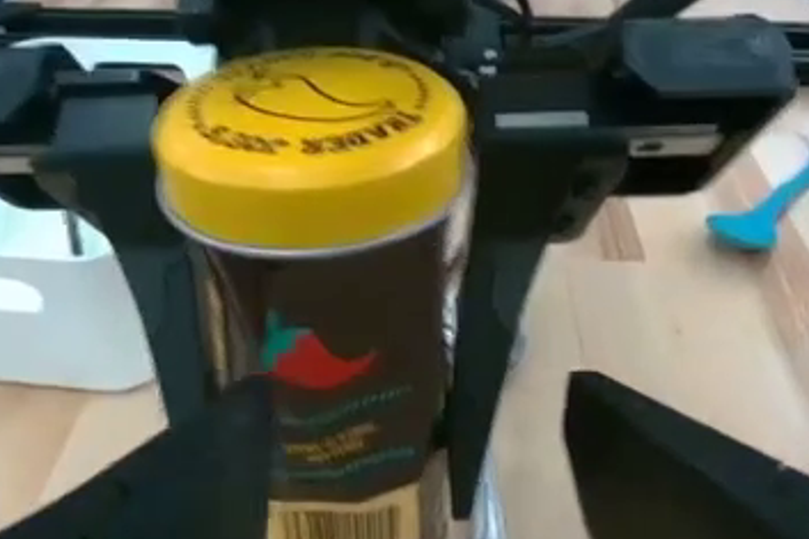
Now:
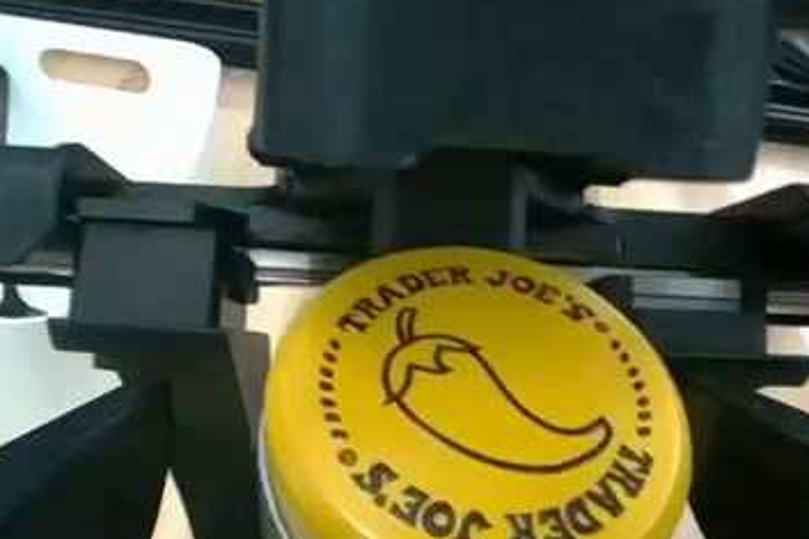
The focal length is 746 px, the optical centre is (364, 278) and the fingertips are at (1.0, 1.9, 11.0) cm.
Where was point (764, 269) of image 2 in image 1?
[607, 101]
